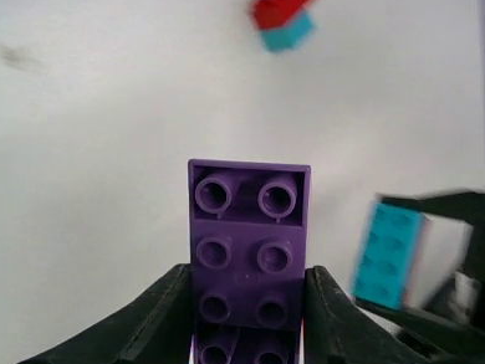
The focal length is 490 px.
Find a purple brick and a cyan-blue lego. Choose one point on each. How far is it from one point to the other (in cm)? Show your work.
Purple brick: at (248, 213), depth ≈ 13.0 cm
Cyan-blue lego: at (394, 229), depth ≈ 31.0 cm
Offset in the image plane ≈ 8.9 cm
Depth offset = 31.0 − 13.0 = 18.0 cm
Straight-line distance = √(offset in the image plane² + depth offset²) = √(8.9² + 18.0²) = 20.1 cm
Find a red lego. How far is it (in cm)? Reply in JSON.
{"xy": [272, 11], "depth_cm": 37.6}
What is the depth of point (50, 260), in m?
0.314
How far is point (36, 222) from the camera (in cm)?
30.5
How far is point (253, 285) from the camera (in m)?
0.132
